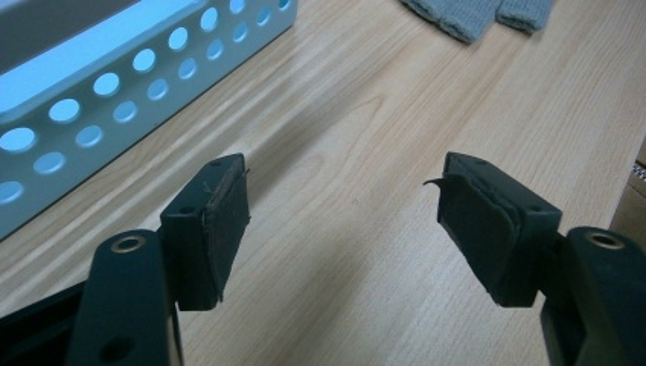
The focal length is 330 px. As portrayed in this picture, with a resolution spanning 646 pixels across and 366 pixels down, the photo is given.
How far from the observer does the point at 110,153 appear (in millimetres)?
133

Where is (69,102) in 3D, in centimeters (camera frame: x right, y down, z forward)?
(-7.9, -2.5, 10.3)

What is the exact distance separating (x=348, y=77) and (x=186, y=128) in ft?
0.278

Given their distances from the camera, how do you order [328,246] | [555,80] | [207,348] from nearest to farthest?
1. [207,348]
2. [328,246]
3. [555,80]

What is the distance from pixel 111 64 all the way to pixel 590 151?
0.223 meters

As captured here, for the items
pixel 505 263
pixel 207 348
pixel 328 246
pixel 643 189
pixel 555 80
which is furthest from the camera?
pixel 555 80

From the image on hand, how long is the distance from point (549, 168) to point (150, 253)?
18.2 cm

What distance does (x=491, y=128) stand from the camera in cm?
17.3

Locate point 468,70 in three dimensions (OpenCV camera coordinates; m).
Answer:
(0.083, -0.064, 0.187)

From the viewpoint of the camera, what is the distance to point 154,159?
14.1cm

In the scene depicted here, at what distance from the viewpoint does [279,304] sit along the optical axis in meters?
0.125

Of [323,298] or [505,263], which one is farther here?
[323,298]

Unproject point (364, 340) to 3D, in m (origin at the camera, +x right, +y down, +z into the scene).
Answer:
(0.016, 0.059, 0.124)

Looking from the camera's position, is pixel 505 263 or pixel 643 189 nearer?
pixel 505 263

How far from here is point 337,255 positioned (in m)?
0.135

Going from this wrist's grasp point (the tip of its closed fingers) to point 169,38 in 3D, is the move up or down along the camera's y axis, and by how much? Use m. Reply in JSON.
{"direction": "up", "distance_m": 0.047}

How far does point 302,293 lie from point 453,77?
0.465 feet

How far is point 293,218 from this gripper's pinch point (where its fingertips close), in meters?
0.041

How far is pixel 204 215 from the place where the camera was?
0.242 feet

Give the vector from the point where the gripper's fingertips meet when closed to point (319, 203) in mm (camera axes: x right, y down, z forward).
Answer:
(-6, 13, 36)

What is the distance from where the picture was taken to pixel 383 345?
124mm

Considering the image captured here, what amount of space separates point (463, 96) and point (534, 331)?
117 millimetres

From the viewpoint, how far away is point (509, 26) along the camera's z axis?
20.8cm

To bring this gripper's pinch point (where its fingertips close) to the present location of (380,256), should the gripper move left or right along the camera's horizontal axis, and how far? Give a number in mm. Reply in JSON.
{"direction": "right", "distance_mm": 19}

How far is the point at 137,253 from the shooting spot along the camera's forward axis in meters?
0.069

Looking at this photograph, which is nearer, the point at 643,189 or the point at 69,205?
the point at 69,205

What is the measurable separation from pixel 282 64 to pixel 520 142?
0.130 m
